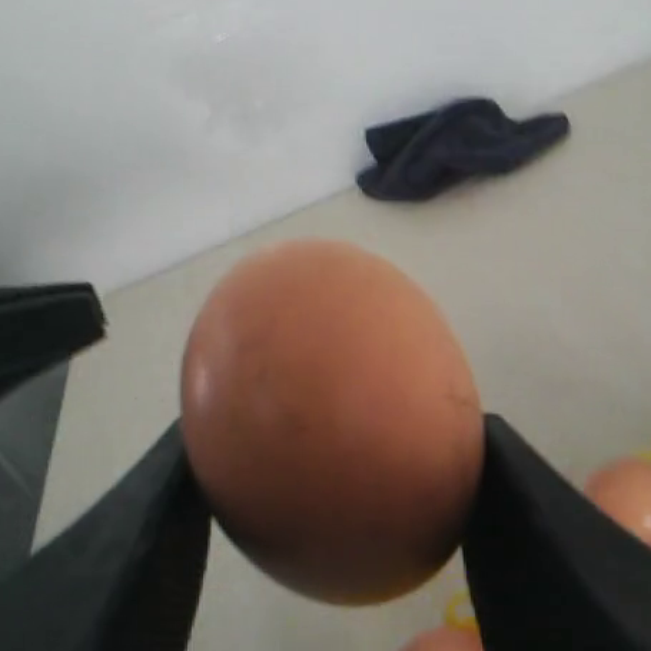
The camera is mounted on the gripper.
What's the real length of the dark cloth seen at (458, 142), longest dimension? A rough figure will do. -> Roughly 21cm.
